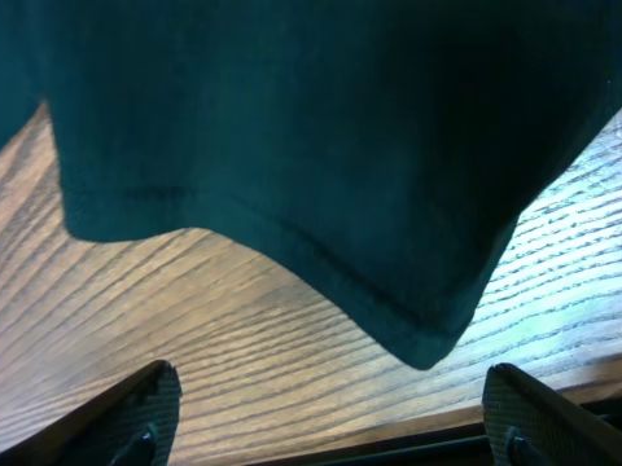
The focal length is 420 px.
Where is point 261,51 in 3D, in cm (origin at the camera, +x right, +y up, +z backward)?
(-1.4, 5.1, -11.8)

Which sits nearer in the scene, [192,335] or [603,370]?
[603,370]

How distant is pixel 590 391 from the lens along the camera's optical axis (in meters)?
0.131

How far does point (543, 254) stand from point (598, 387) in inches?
1.83

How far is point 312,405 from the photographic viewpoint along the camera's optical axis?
19.6 cm

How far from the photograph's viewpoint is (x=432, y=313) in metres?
0.137

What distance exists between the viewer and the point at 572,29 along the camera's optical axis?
94mm

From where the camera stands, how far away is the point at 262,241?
0.153 m

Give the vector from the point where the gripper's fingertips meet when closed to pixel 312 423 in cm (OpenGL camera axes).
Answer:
(-0.3, -5.8, -10.8)

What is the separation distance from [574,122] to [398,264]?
0.208 ft

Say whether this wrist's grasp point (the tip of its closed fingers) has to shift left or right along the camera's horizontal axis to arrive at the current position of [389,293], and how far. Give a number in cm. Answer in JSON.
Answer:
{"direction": "right", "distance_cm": 2.2}

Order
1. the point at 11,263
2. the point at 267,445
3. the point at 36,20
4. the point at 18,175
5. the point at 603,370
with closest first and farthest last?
the point at 36,20 → the point at 603,370 → the point at 18,175 → the point at 11,263 → the point at 267,445

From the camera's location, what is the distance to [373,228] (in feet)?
0.439

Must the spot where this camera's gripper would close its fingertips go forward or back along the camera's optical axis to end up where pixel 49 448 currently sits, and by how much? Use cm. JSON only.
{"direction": "back", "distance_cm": 3.6}

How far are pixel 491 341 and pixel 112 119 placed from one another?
0.494 ft

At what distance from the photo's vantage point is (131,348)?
0.209m

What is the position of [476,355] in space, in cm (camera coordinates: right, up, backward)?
(6.3, -4.7, -15.7)

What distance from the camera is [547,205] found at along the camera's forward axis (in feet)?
0.402

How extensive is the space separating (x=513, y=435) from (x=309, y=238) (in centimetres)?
8.5

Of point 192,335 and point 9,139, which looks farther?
point 192,335

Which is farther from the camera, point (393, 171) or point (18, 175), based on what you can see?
point (18, 175)

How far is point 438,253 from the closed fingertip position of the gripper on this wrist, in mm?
57

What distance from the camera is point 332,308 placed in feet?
0.538

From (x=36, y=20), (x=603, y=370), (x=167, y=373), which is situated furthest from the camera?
(x=603, y=370)

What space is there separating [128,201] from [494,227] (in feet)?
0.395

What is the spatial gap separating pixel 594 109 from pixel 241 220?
0.363 feet

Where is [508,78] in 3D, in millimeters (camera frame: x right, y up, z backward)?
(50, 39, -103)
